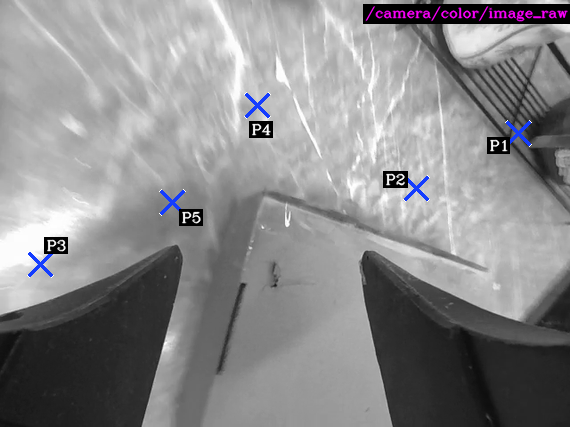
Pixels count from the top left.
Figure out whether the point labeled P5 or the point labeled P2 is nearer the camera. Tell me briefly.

Looks like the point labeled P5.

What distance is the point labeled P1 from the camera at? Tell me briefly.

Estimated at 47.6 cm.

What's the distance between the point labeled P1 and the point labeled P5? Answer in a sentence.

It's about 46.9 cm.

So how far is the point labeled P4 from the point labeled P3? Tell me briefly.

Approximately 20.8 cm.

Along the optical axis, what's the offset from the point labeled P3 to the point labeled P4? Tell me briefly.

Just about 7.5 cm.

